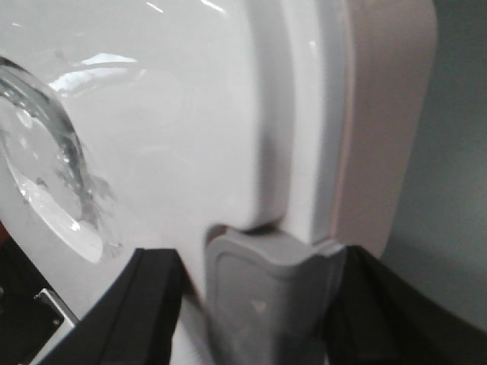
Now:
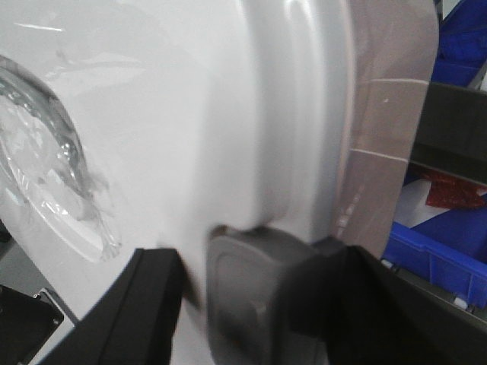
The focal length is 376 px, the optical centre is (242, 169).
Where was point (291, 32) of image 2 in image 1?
[289, 25]
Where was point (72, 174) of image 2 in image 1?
[71, 175]
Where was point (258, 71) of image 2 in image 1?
[255, 64]
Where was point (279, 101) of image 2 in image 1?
[277, 95]
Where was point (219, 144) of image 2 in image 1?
[217, 140]
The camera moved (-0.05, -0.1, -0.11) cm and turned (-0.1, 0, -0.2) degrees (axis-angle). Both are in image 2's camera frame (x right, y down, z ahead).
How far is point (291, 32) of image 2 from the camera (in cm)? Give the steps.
Same point in image 1: (289, 25)
Lens distortion: small
Without the rotation = (289, 25) rotated by (0.1, 0, 0.2) degrees = (290, 24)
Parallax in y = 24 - 32 = -8 px, too small to triangulate
Estimated depth: about 7.2 cm
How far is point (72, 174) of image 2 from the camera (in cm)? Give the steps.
Same point in image 1: (71, 175)
Lens distortion: small
Without the rotation = (71, 175) rotated by (0.1, 0, 0.2) degrees = (71, 174)
Parallax in x = 71 - 72 = -1 px, too small to triangulate
Estimated depth: about 14.7 cm
